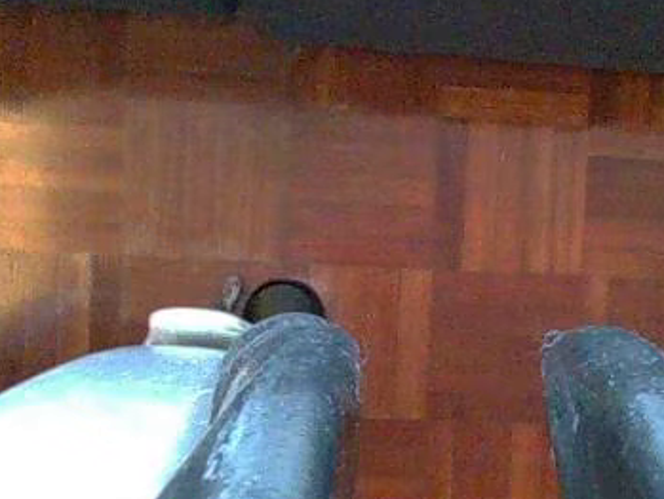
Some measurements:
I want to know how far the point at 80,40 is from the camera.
about 67.8 centimetres
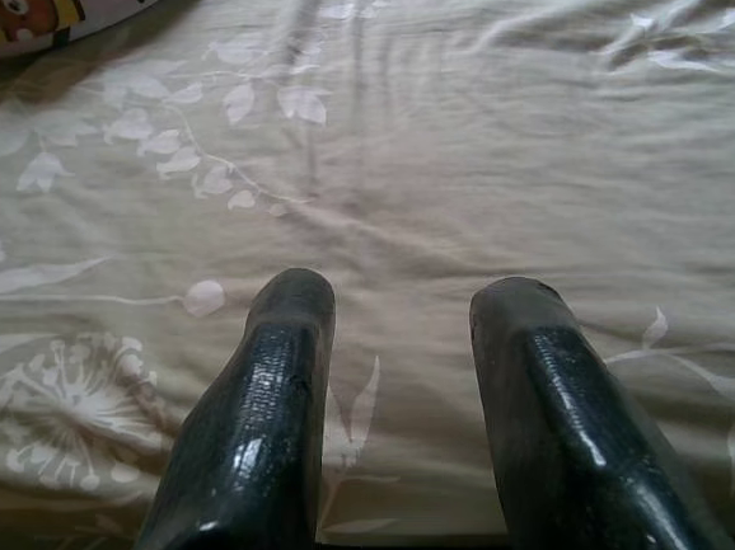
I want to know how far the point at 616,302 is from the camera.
about 25.6 centimetres
